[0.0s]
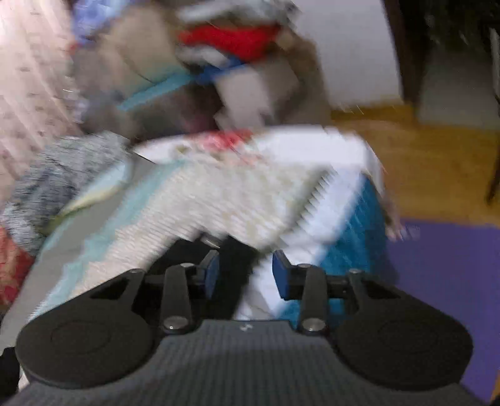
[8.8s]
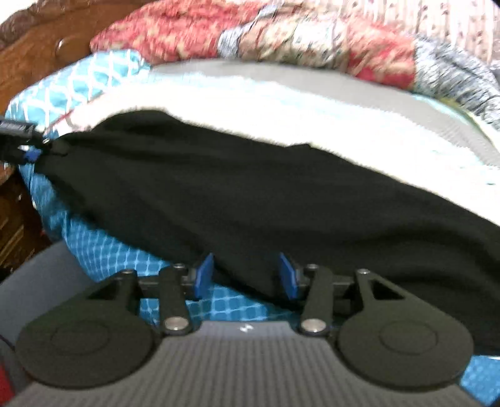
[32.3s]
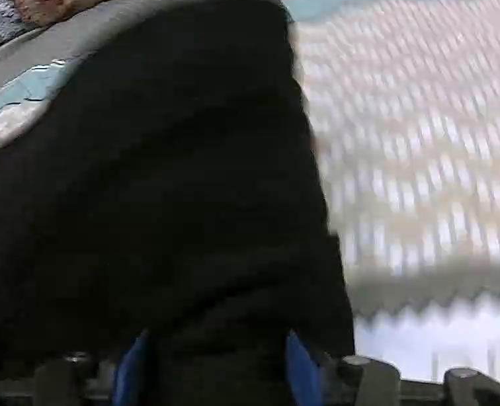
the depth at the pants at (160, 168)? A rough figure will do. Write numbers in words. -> One hundred forty-eight millimetres.
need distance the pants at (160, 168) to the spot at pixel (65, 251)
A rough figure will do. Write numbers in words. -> Thirty-eight millimetres.
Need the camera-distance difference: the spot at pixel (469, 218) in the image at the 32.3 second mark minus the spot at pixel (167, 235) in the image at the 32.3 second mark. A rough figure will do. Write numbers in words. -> Forty millimetres.
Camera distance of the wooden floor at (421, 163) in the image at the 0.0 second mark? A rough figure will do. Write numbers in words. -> Seven hundred ninety-four millimetres.
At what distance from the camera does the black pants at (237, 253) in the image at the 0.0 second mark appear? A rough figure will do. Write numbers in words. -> Two hundred nineteen millimetres.
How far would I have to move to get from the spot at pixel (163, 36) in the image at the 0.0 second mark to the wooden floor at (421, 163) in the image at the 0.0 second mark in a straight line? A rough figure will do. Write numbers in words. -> One thousand forty-four millimetres.
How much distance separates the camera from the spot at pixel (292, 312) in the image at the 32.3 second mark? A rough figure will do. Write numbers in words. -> One hundred twenty-nine millimetres.
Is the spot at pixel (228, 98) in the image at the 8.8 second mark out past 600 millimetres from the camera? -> No.
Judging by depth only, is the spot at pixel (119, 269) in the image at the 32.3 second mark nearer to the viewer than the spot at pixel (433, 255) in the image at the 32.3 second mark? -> Yes.
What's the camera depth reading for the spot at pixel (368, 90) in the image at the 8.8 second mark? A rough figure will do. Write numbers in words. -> Four hundred fifty-eight millimetres.
